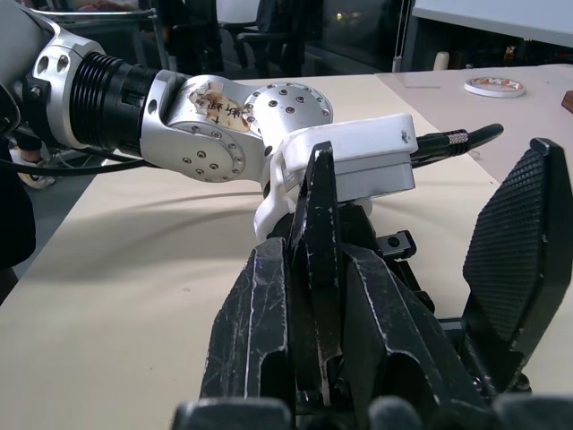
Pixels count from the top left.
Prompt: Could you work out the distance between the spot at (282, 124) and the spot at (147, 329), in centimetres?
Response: 14 centimetres.

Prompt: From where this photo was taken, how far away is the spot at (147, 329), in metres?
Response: 0.19 metres.

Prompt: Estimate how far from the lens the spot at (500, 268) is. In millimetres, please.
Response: 90 millimetres.

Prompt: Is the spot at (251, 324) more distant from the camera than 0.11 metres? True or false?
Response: False.

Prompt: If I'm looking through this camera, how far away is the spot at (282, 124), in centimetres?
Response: 20 centimetres.

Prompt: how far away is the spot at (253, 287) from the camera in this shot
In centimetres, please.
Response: 7 centimetres.

